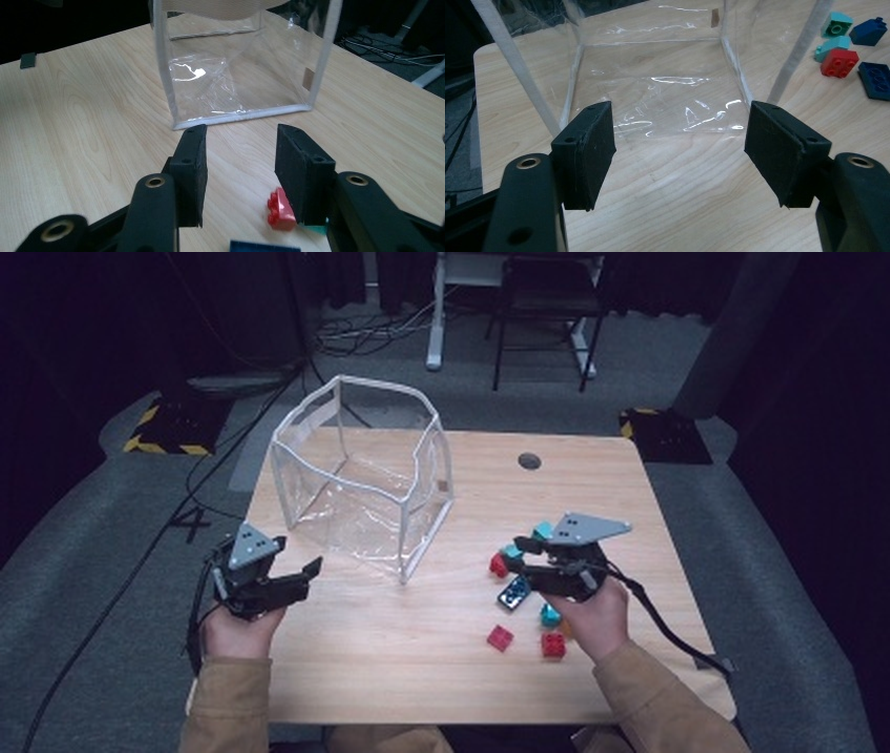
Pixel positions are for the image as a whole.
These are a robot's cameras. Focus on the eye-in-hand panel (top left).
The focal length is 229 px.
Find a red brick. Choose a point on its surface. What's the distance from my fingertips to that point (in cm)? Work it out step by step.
Where the fingertips would meet: pixel (240, 139), depth ≈ 11.2 cm
Red brick: pixel (281, 209), depth ≈ 20.7 cm
Ahead = object depth - fingertip depth = 20.7 - 11.2 = 9.5 cm
Right of the fingertips ≈ 4.5 cm
Down from the fingertips ≈ 6.9 cm
Straight-line distance = sqrt(ahead^2 + right^2 + down^2) = sqrt(9.5^2 + 4.5^2 + 6.9^2) = 12.6 cm
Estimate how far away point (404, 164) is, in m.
0.281
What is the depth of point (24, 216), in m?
0.224
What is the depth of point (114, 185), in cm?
24.9
